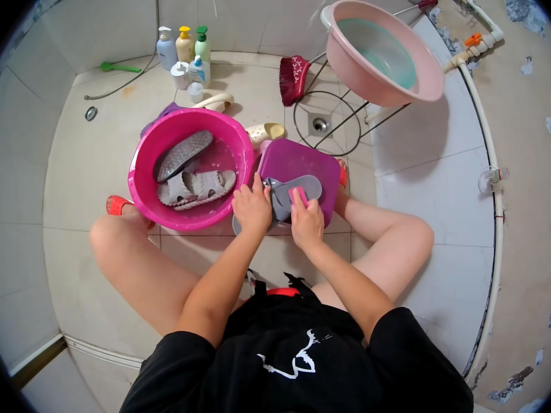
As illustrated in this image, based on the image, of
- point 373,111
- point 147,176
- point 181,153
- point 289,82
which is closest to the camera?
point 147,176

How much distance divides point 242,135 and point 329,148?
45.8 centimetres

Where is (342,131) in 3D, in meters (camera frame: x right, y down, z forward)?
(0.330, -0.374, 0.968)

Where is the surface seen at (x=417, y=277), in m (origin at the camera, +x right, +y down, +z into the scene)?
(0.567, 0.287, 0.673)

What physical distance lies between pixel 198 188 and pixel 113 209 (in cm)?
38.1

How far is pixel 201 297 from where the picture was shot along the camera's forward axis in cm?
32.9

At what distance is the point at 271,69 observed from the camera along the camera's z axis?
0.900m

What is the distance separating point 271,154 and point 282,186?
0.350 feet

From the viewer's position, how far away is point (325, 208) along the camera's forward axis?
1.946 ft

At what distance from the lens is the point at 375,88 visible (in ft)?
1.271

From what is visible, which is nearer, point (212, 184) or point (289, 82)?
point (212, 184)

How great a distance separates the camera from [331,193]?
0.602m

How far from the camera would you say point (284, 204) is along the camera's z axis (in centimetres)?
54.2

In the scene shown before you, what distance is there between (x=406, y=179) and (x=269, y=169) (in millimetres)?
620

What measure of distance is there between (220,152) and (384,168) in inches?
29.77

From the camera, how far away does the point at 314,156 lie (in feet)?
1.992

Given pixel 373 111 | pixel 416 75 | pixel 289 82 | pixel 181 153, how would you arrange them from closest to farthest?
pixel 416 75, pixel 181 153, pixel 289 82, pixel 373 111

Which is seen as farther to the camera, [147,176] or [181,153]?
[181,153]

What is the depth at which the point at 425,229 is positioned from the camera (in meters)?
0.449

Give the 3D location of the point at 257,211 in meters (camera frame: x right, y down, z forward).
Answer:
(-0.043, 0.012, 0.491)

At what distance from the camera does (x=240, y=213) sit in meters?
0.513

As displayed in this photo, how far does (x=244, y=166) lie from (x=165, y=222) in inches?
11.87

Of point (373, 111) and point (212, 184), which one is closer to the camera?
point (212, 184)
